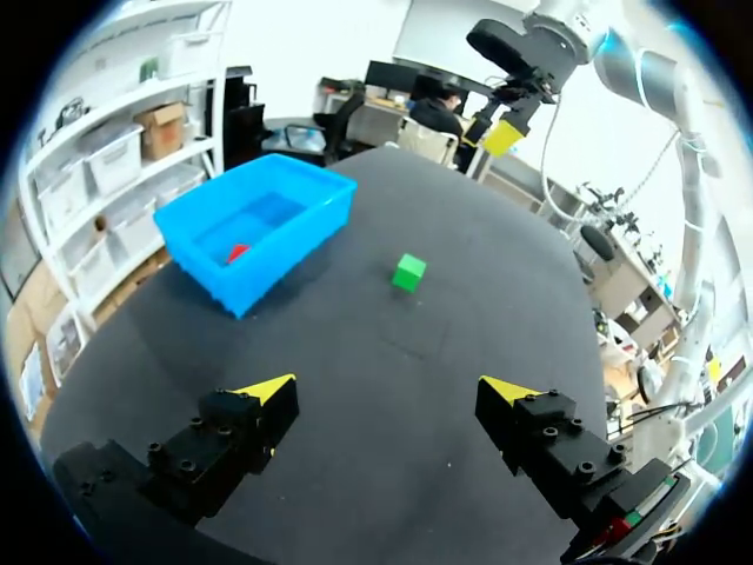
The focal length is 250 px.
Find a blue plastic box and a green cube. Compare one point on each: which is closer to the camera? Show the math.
Blue plastic box: pixel (278, 205), depth ≈ 35.4 cm
Green cube: pixel (408, 273), depth ≈ 29.2 cm
Comparison: 29.2 < 35.4
Closer: green cube
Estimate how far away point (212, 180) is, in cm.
24.7
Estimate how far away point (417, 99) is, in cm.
205.6
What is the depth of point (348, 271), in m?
0.30
